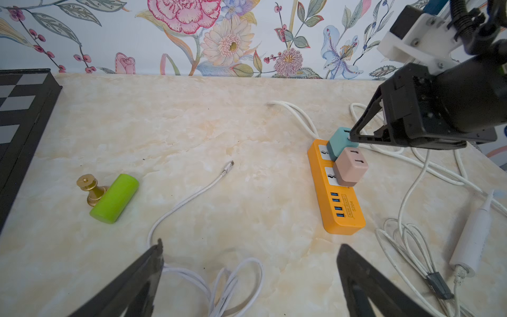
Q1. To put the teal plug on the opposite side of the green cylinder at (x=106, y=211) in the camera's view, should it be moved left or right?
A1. Left.

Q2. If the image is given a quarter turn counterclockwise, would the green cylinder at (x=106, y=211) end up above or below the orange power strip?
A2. Below.

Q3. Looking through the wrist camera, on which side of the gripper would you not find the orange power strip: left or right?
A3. Left.

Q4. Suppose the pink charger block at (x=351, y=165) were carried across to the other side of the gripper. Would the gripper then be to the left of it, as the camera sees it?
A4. No.

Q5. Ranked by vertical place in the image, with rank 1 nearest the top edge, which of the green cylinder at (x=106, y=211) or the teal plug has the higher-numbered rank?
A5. The green cylinder.

